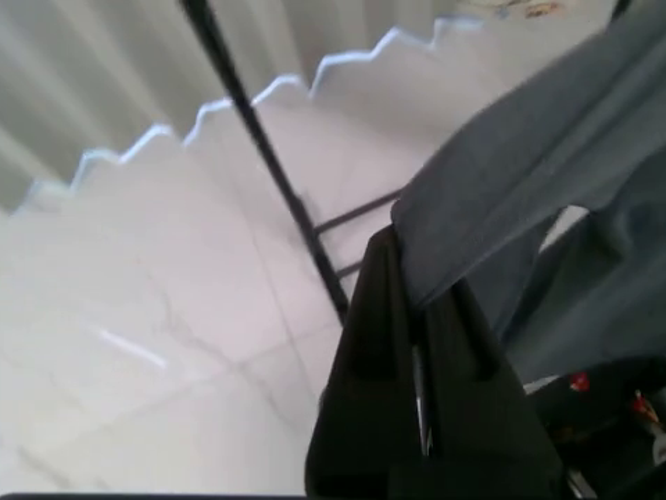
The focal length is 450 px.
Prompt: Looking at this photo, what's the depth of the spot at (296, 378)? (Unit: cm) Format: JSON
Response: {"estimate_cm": 103}

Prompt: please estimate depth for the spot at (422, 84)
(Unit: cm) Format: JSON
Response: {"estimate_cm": 137}

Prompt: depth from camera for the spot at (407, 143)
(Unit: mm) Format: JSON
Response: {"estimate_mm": 1282}

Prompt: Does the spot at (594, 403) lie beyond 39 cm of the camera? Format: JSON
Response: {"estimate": true}

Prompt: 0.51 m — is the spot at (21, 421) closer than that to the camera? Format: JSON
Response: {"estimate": false}

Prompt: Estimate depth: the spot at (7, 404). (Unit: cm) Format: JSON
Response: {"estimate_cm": 111}

